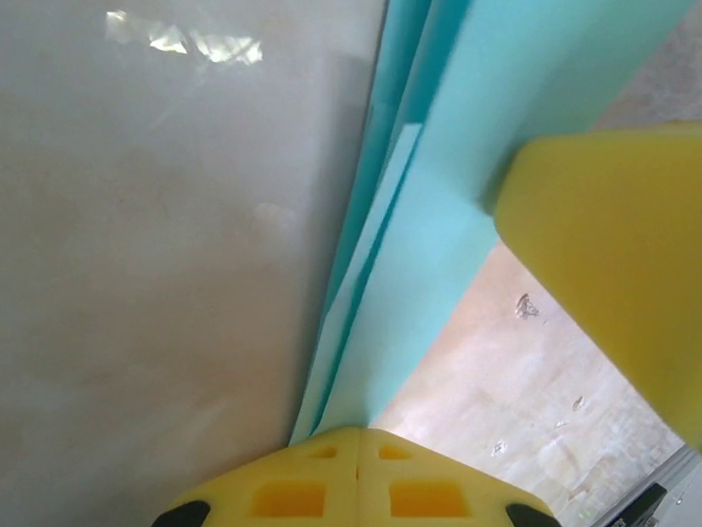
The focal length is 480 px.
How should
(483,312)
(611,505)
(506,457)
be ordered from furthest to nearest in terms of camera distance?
1. (611,505)
2. (506,457)
3. (483,312)

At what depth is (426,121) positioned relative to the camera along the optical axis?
65mm

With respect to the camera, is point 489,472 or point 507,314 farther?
point 489,472

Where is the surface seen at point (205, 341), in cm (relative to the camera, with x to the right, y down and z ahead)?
(-1.9, 1.0, 6.3)

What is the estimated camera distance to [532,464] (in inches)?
6.70

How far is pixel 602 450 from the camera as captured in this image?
0.228m

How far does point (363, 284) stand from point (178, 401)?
0.031 metres

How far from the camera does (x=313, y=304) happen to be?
0.236 ft

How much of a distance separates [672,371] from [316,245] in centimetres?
4.4

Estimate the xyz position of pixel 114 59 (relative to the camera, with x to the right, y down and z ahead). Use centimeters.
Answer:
(-2.1, -1.9, 4.4)

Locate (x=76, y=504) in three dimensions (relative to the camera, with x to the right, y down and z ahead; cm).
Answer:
(-3.7, 3.2, 6.3)

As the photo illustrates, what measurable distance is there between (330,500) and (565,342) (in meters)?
0.099

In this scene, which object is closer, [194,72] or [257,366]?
[194,72]

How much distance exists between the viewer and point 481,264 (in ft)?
0.297

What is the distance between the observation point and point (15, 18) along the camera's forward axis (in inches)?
1.53

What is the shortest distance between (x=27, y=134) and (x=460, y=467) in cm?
6.9

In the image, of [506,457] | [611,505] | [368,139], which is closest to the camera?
[368,139]

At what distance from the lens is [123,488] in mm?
66

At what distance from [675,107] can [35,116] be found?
0.422ft

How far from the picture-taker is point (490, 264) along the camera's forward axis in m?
0.096

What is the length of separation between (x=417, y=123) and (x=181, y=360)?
4.5 cm

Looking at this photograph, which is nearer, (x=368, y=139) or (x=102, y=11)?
(x=102, y=11)

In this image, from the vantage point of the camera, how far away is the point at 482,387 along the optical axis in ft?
0.387
